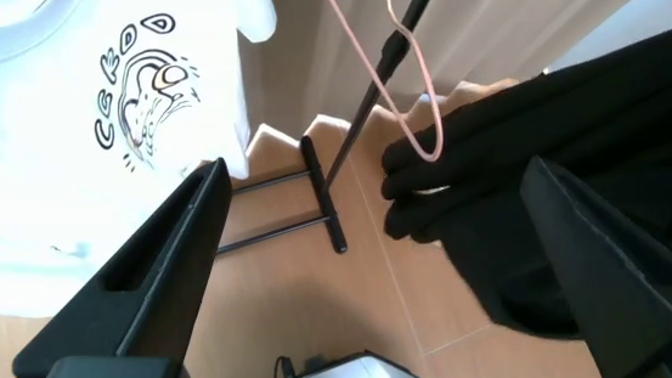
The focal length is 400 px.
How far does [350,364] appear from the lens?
0.953m

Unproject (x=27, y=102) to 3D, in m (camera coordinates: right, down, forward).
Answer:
(-0.235, -0.066, 0.309)

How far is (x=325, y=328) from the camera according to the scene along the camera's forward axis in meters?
1.205

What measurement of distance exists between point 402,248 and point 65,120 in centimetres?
109.8

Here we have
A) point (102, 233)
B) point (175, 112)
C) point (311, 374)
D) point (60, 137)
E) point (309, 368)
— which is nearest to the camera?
point (60, 137)

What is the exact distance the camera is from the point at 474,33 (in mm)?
1007

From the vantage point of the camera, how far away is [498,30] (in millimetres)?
1066

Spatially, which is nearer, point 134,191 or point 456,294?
point 134,191

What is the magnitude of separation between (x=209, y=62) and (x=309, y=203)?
803mm

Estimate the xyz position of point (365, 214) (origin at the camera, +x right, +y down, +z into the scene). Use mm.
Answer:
(103, 86, 1328)

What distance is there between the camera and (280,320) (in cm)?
119.3

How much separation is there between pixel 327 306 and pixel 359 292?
0.109 metres

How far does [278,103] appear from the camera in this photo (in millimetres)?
1140

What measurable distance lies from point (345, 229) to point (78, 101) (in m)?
0.998

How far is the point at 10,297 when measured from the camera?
1.230 feet

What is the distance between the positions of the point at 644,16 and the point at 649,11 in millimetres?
19

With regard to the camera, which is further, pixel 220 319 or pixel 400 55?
pixel 220 319

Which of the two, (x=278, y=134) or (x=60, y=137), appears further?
(x=278, y=134)

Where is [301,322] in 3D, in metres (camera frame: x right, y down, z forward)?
(-0.098, 0.405, 1.201)

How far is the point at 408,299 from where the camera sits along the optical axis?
1268mm

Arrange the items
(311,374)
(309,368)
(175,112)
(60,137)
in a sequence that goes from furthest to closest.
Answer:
1. (309,368)
2. (311,374)
3. (175,112)
4. (60,137)

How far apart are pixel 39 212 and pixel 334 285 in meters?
0.963

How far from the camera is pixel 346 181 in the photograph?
135.1 centimetres
